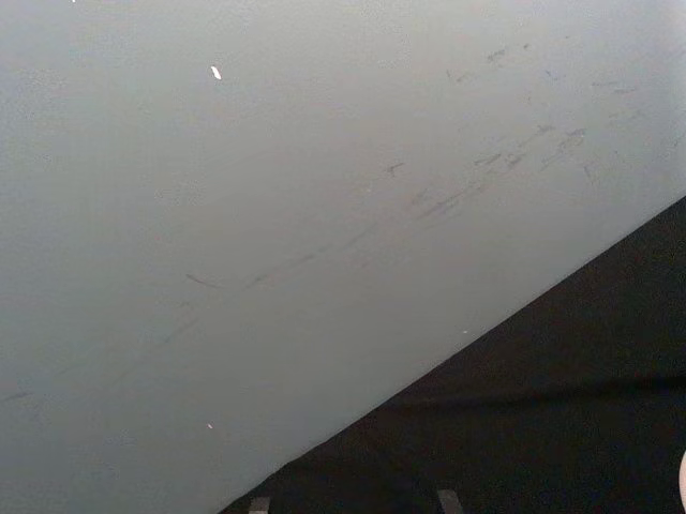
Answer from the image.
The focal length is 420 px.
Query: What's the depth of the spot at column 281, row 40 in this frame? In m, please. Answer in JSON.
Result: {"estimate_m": 0.353}
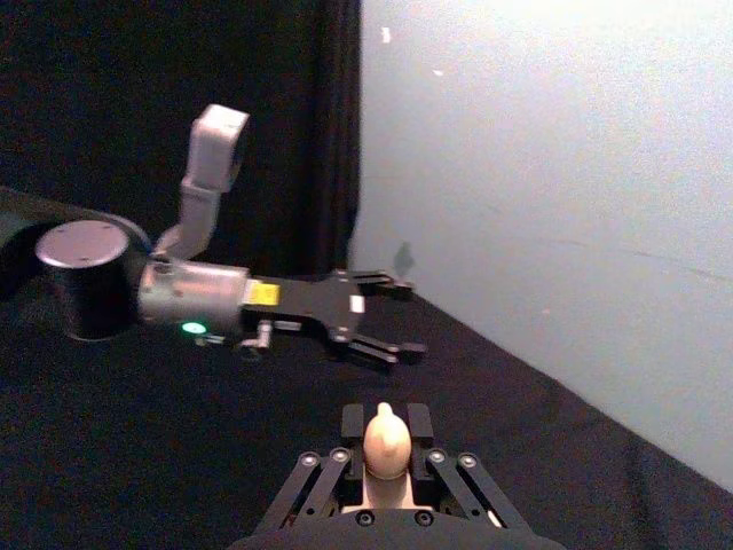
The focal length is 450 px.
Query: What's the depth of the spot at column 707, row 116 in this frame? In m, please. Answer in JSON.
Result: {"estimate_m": 0.388}
